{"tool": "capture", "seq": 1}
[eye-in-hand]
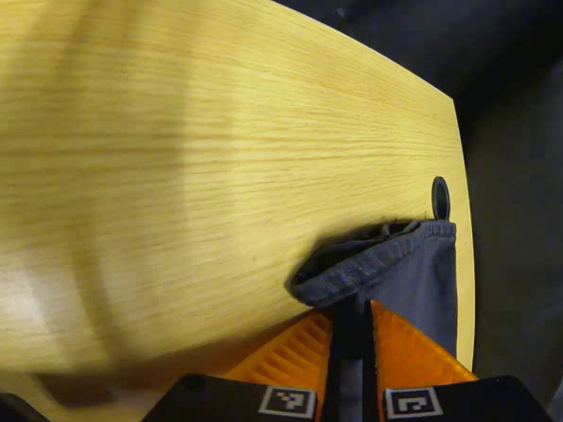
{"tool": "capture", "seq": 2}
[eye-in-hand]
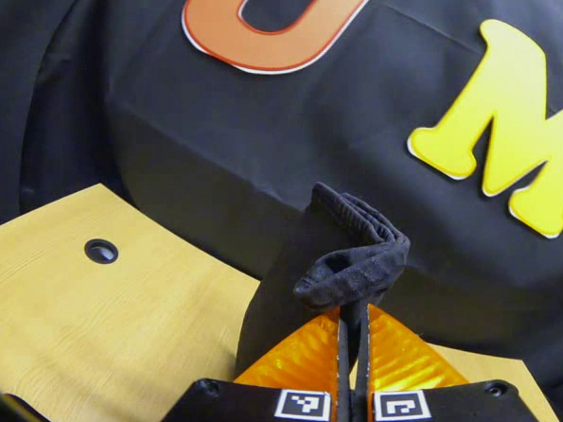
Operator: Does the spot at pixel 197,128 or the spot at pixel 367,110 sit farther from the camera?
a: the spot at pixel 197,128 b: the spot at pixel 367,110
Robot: a
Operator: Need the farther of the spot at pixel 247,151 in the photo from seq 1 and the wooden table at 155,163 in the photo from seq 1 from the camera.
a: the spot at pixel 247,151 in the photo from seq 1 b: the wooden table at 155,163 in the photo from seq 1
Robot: a
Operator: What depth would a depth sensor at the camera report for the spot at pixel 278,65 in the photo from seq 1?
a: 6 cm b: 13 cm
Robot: b
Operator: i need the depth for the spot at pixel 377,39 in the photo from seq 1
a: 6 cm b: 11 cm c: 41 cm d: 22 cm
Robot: c
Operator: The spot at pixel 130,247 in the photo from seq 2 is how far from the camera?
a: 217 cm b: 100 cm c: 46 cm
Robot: c
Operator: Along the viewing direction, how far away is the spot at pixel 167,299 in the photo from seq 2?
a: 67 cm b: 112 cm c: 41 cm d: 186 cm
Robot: c
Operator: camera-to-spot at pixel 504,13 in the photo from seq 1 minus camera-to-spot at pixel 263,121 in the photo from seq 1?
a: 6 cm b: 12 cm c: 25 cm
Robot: b
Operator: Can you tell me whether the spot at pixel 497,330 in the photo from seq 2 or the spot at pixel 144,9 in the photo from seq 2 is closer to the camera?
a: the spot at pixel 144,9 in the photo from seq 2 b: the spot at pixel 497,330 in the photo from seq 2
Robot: a
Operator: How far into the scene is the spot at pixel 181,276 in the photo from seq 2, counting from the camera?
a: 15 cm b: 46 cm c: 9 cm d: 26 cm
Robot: b
